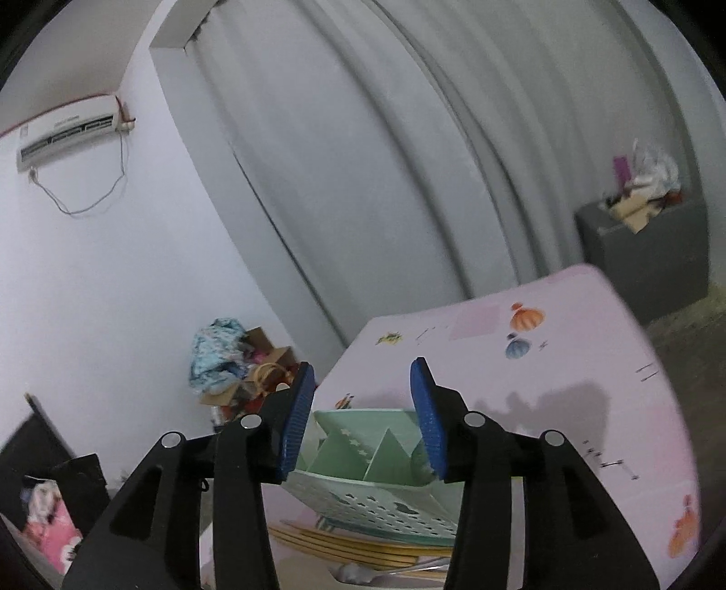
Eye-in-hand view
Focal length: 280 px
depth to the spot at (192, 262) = 133.1 cm.
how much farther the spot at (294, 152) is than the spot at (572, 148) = 32.9 cm.
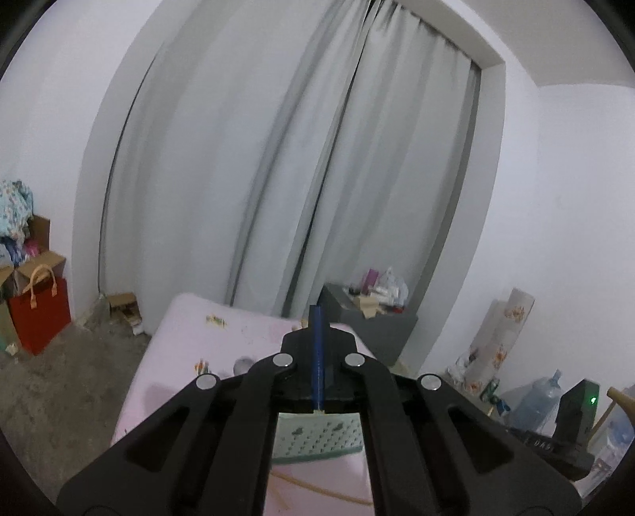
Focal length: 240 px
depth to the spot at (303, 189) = 106.1 cm.
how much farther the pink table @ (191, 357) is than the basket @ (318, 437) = 15.9 cm.
